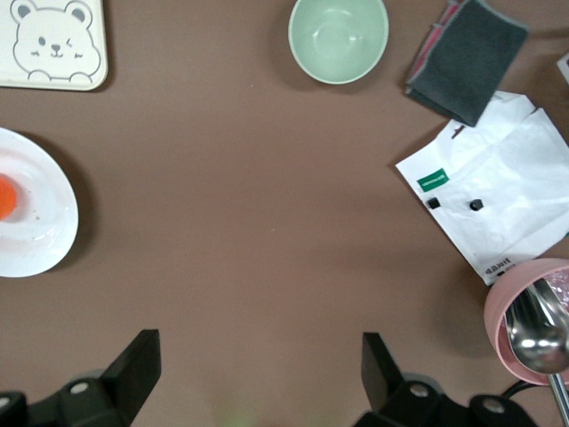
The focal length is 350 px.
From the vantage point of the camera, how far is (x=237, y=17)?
1.508 feet

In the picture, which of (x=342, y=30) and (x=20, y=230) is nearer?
(x=342, y=30)

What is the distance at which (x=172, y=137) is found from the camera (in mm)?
502

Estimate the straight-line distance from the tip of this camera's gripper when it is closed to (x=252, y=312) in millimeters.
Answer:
434

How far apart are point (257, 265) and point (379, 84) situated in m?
0.33

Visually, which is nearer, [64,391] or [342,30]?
[64,391]

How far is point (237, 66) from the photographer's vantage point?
476 mm

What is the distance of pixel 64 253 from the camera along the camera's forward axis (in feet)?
1.69

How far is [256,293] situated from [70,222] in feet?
1.00

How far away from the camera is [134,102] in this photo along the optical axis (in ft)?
1.60

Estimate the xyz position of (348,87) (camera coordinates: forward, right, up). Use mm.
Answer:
(486, 87, 180)

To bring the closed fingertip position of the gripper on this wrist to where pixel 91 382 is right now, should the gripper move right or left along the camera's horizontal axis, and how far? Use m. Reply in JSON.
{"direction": "left", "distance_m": 0.055}

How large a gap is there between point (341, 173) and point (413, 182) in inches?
4.26

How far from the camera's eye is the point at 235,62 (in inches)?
18.69

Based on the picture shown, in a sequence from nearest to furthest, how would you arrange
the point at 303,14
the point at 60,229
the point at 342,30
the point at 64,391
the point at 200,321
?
the point at 64,391 < the point at 303,14 < the point at 342,30 < the point at 60,229 < the point at 200,321

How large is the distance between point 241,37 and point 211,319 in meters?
0.44

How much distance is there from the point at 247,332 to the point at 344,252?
21.8 cm

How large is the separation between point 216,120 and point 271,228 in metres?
0.18

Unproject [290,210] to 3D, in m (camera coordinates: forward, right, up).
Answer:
(0.534, 0.005, 0.007)

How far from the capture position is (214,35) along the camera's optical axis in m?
0.47

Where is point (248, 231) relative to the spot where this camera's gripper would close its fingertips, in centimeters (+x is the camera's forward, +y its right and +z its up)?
(37.9, -4.9, 3.3)

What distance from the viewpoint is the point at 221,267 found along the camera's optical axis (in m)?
0.56

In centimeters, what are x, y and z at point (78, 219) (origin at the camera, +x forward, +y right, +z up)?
(53.4, -32.5, -0.7)

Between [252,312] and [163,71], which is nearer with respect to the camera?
[163,71]

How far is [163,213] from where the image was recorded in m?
0.53

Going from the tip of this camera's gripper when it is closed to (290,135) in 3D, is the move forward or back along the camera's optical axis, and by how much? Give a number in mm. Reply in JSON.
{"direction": "forward", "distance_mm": 339}

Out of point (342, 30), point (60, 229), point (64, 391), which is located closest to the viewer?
point (64, 391)
